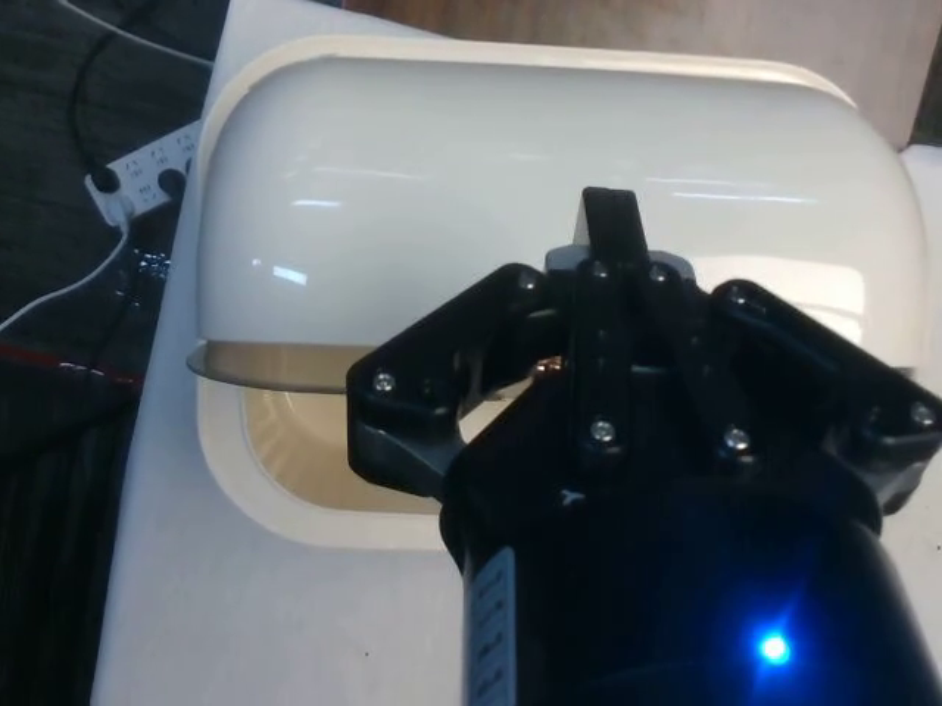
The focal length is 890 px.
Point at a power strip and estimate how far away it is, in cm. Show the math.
Location: (139, 169)
Edges: (139, 148), (167, 202)
Apparent size = √((167 - 139)² + (202 - 148)²) = 61 px
Actual size ≈ 8.7 cm
Depth = focal length · actual size / apparent size = 890 · 8.7 / 61 = 126.9 cm
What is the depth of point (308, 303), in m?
0.339
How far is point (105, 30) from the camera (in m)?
1.346
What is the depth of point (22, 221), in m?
1.368
